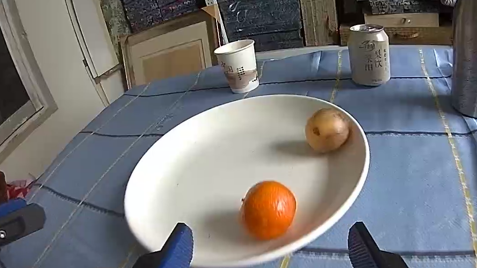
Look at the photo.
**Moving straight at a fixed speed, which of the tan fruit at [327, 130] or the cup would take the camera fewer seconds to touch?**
the tan fruit

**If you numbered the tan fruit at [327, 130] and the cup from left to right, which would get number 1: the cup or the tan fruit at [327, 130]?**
the cup

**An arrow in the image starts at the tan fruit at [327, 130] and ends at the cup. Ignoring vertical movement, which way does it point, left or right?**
left

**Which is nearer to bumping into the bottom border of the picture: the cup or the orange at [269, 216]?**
the orange

